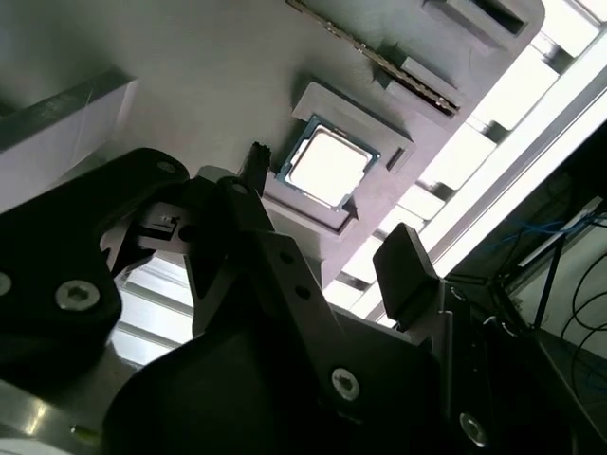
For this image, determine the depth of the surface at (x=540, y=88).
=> Depth: 17.8 cm.
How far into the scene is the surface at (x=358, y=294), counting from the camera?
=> 25.2 cm or so.
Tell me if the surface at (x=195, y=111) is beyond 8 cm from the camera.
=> Yep.
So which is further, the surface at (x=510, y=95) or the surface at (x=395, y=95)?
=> That's the surface at (x=510, y=95).
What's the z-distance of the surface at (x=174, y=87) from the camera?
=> Estimated at 17.2 cm.
